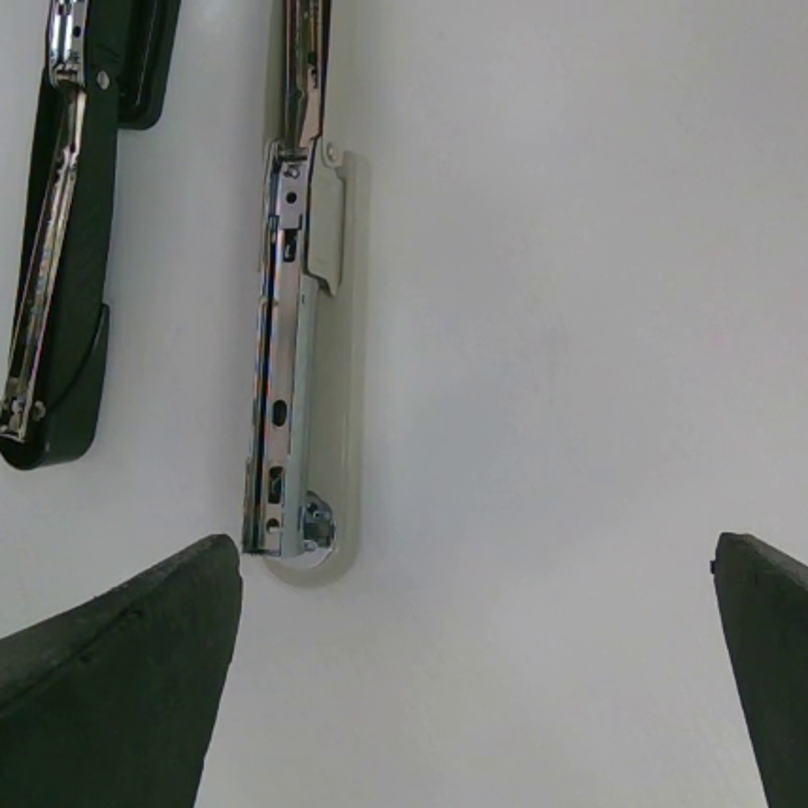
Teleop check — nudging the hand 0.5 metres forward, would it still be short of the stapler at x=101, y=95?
Nope
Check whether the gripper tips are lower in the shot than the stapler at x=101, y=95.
Yep
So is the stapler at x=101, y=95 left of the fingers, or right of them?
left
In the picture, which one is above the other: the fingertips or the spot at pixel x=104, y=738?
The fingertips
